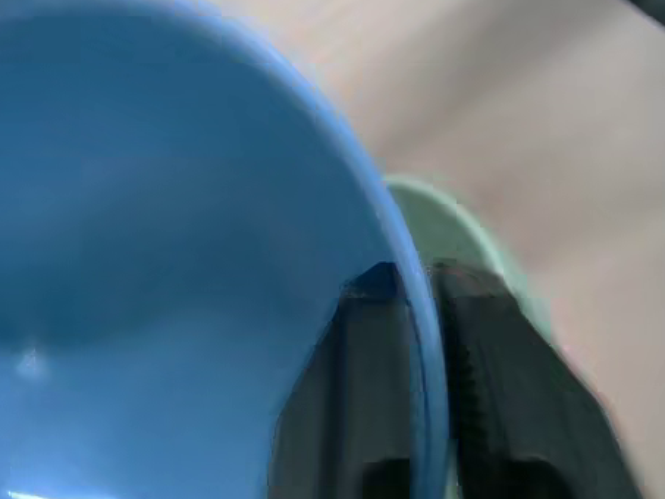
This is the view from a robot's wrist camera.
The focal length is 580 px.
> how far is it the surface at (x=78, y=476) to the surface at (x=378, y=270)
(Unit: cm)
9.7
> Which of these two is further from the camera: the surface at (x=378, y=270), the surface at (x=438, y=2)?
surface at (x=438, y=2)
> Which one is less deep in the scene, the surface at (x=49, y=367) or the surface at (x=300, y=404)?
surface at (x=300, y=404)
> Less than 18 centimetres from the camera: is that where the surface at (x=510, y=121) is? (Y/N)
N
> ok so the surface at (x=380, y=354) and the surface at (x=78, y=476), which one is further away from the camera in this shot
surface at (x=78, y=476)
